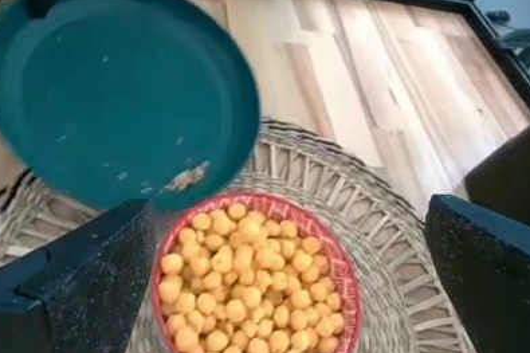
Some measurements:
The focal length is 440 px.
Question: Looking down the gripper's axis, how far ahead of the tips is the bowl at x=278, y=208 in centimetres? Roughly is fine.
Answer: 16

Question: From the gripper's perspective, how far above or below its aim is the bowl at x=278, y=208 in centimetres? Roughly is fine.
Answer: down: 9

